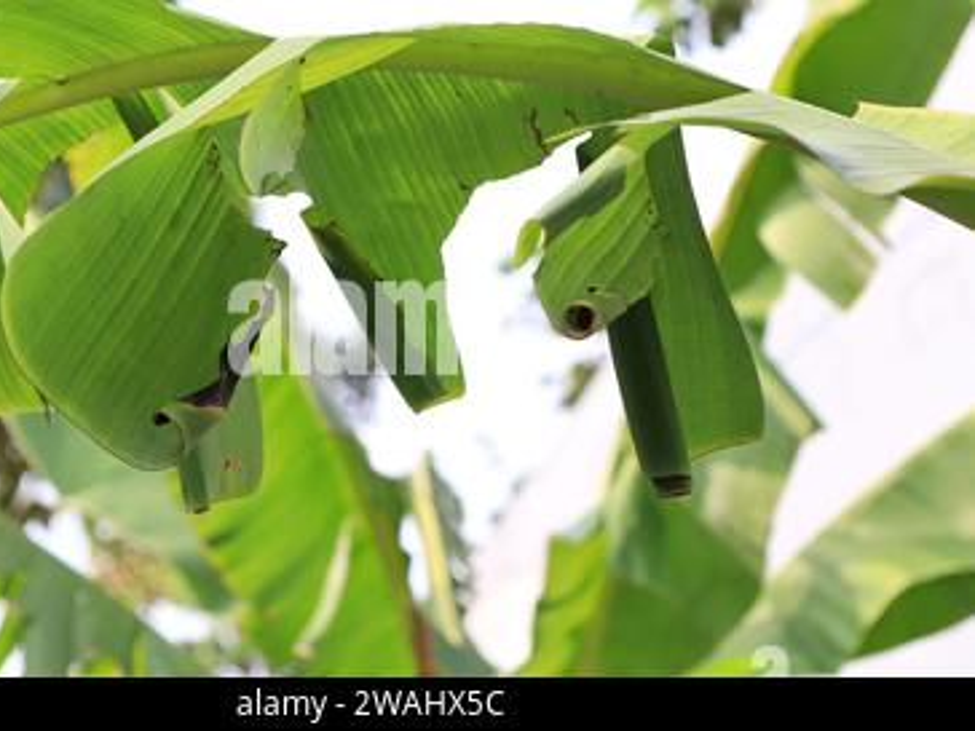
[INFO] breadth of the rolled banana leaf tube at (649, 400): 0.03 m
[INFO] the rolled banana leaf tube at (649, 400) depth: 1.65 m
